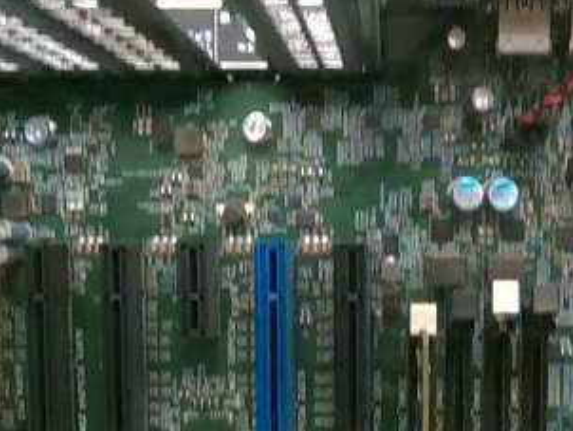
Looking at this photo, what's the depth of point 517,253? 19.3 centimetres
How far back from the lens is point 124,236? 21.0 centimetres
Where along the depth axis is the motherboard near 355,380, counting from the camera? 19.4 centimetres
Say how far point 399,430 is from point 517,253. 5.7 centimetres
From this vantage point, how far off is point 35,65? 19.7 centimetres
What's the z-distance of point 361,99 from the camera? 20.1 centimetres
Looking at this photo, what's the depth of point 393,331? 19.8 centimetres
